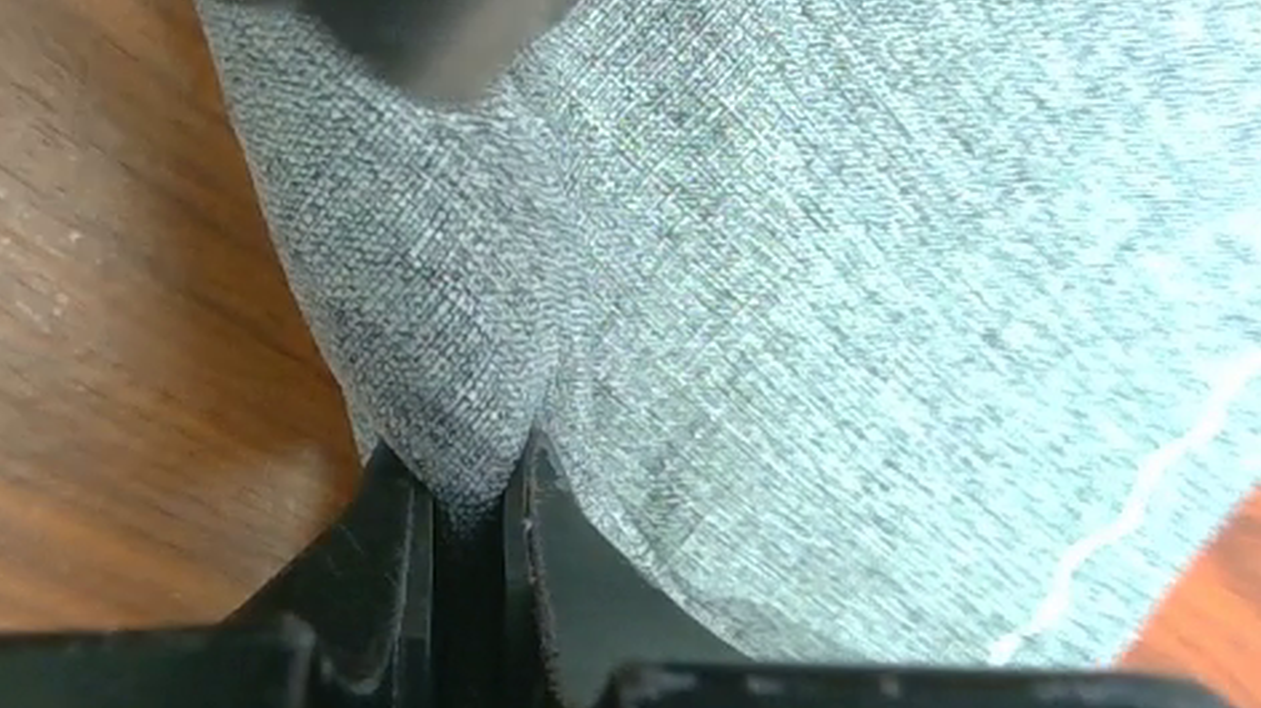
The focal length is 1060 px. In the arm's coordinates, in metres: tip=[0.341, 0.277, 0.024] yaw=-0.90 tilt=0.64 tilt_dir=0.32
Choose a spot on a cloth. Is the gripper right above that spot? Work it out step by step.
Cloth: at (877, 241)
Spot straight below the gripper: (451, 420)
Offset right in the picture: about 0.070 m
Offset up in the picture: about 0.025 m
Picture right, in the arm's axes = (cos(yaw), sin(yaw)) = (cos(-0.90), sin(-0.90)) = (0.622, -0.783)
Picture up, in the arm's axes = (-sin(yaw), cos(yaw)) = (0.783, 0.622)
Move = offset right * picture right + offset up * picture up = 0.070 * (0.622, -0.783) + 0.025 * (0.783, 0.622) = (0.063, -0.039) m
New position = tip + move = (0.341, 0.277) + (0.063, -0.039) = (0.404, 0.238) m
Length of the move = sqrt(0.063^2 + (-0.039)^2) = 0.074 m
Lined up (within 0.02 m)? 0.074 >= 0.02, so no
